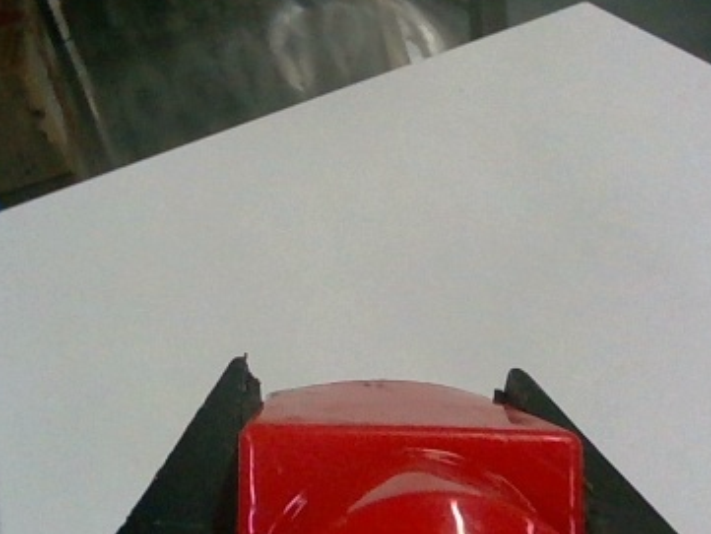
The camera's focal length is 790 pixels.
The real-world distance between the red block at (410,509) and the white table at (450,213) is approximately 48 cm.
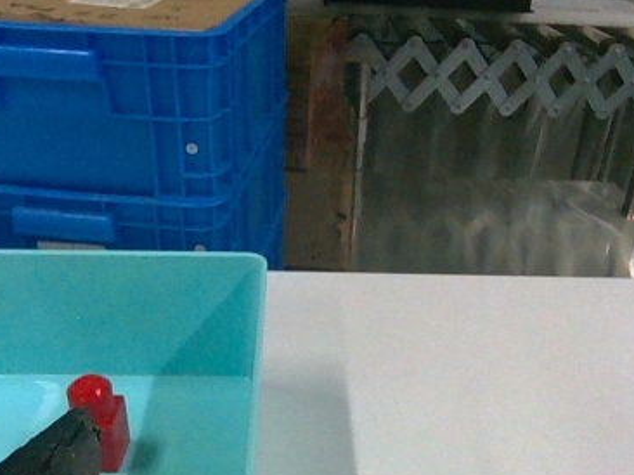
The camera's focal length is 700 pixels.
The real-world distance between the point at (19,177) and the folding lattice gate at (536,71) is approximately 117 cm.
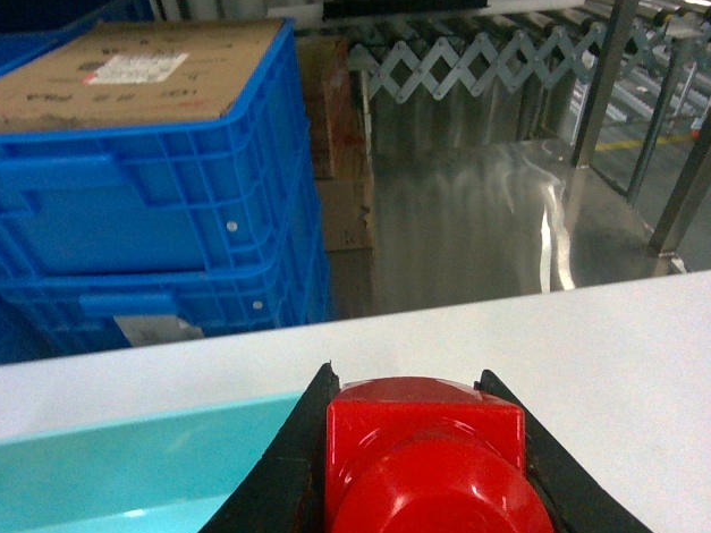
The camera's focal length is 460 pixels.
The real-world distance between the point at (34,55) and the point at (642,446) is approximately 84 cm.
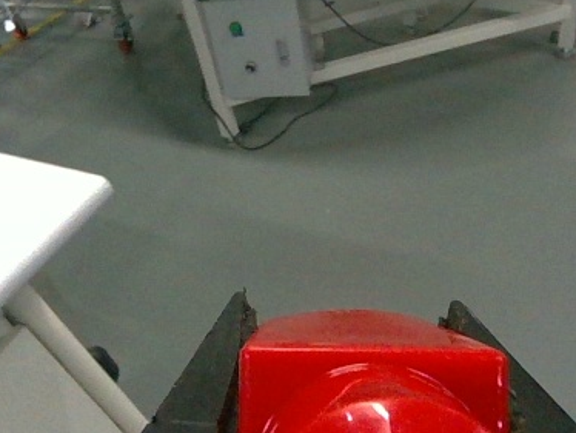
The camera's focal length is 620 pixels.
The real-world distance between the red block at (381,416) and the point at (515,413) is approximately 2 cm.
